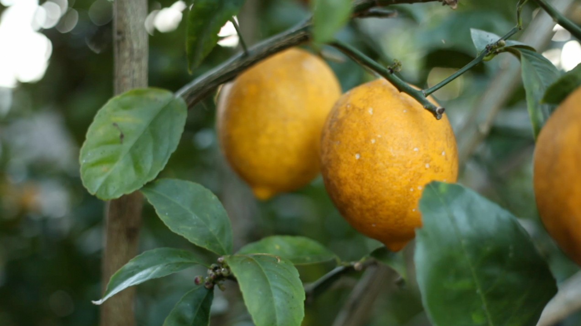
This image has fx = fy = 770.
[request] Please determine how far apart the green leaf @ [150, 269] and the flower bud cluster @ [215, 275] are. (in meters)
[reply] 0.035
[request] The flower bud cluster @ [215, 275] — depth? (in meters)
[reply] 0.378
[request] How far away does the green leaf @ [150, 269] sit from the point where this was shot? (in meters)
[reply] 0.359
[request] how far away is the lemon stem @ [388, 76] from the camera in this shot
(in meters)
[reply] 0.368
